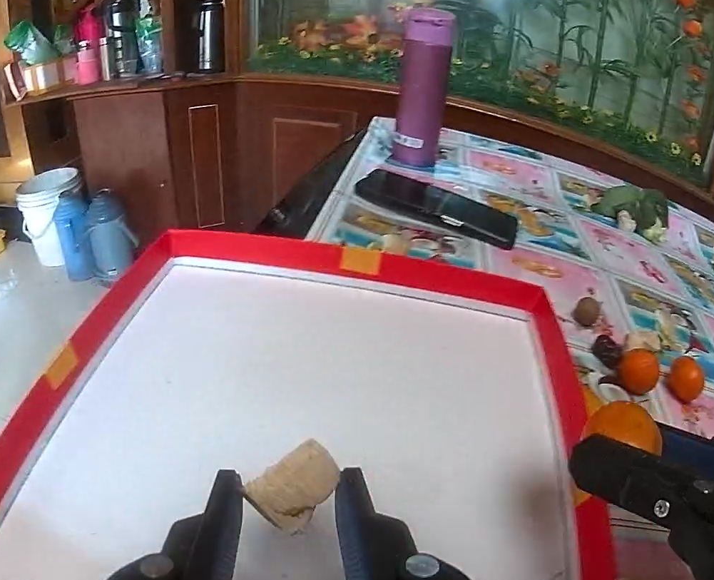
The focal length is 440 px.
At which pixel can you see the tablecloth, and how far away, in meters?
(643, 277), 0.435 meters

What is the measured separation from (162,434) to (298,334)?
96mm

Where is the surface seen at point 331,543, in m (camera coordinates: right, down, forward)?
(-0.007, 0.097, 0.149)

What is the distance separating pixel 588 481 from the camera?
11.8 centimetres

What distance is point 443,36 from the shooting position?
1.571 ft

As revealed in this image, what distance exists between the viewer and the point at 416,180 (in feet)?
1.588

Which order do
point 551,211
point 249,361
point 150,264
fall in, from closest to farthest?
point 249,361 → point 150,264 → point 551,211

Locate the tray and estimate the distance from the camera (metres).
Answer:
(556, 334), 0.244 metres

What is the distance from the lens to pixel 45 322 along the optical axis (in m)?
1.275

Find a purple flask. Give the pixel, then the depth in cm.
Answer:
[424,88], 52.3 cm

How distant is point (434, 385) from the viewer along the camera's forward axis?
0.746ft

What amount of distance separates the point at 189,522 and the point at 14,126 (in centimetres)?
211.8

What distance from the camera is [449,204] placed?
1.465 feet

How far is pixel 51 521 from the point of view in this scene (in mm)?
131

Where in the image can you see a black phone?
[436,210]

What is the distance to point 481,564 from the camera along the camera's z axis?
0.148 m

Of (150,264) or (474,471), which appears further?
(150,264)

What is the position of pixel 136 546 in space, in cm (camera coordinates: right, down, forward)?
(-8.4, 9.8, 13.2)

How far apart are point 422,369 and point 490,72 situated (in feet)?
4.540

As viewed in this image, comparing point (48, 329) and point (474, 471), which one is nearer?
point (474, 471)

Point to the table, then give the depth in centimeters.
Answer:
(543,263), 40.2 centimeters

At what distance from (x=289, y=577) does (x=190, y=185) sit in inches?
60.63
